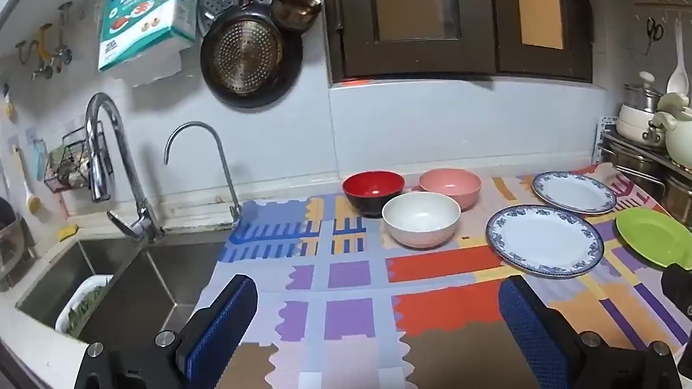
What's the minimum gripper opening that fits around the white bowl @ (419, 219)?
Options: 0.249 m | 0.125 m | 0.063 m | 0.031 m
0.125 m
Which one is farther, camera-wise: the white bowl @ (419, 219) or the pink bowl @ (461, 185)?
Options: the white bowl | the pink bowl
the pink bowl
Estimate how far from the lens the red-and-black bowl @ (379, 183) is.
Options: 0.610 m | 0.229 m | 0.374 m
0.610 m
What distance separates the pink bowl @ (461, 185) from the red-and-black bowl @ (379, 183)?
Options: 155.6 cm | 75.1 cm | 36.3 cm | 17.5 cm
17.5 cm
